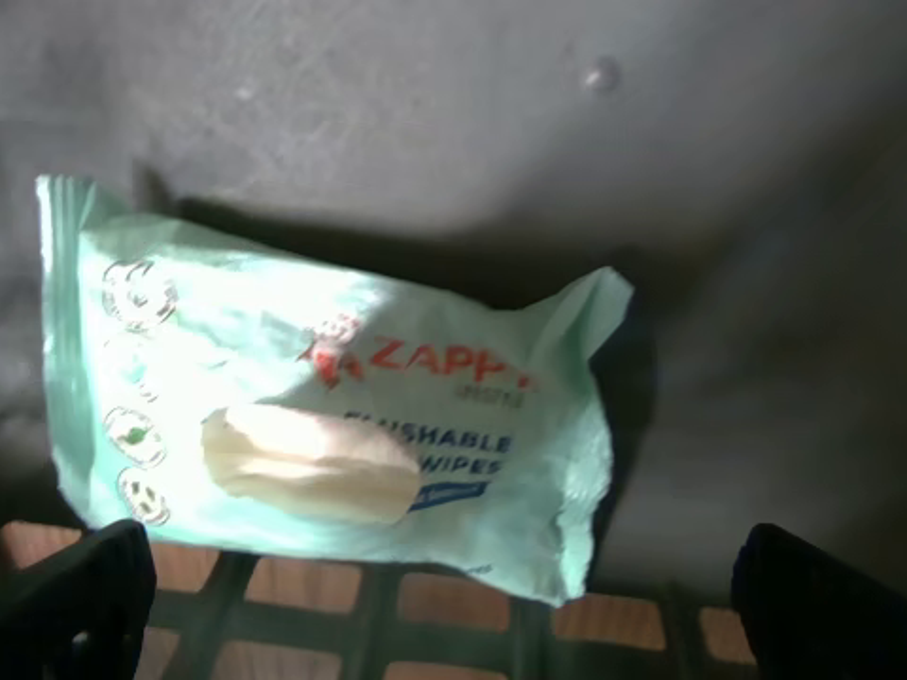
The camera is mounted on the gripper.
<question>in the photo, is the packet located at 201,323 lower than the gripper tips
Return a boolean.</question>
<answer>false</answer>
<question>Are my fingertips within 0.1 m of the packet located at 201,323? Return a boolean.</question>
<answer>true</answer>
